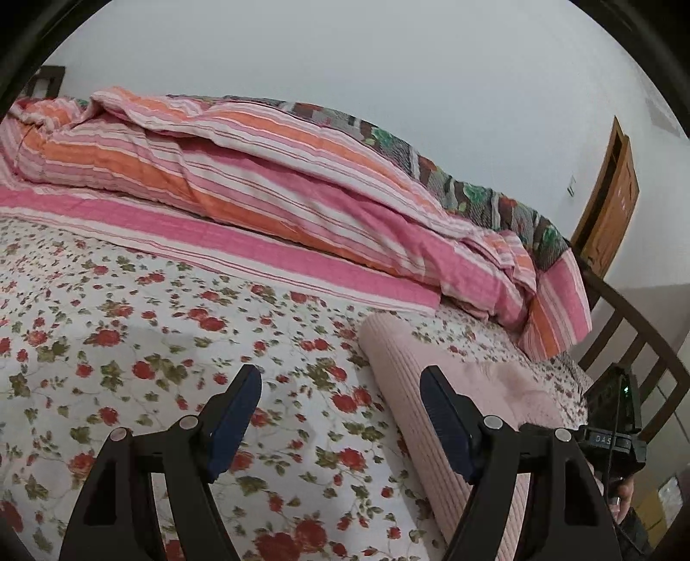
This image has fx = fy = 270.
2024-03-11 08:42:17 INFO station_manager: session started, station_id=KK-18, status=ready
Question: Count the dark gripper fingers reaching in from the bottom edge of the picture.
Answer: There are two gripper fingers.

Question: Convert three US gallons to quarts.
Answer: 12 quarts

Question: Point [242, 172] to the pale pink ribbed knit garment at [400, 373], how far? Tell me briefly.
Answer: Looks like 328mm.

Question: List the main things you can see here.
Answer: There is a bed with a floral sheet, a pink and orange striped blanket, a dark patterned cover, a pale pink ribbed garment, curved slatted wood and a black handheld device.

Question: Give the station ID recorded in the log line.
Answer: KK-18

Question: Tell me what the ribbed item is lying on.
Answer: the floral bedsheet

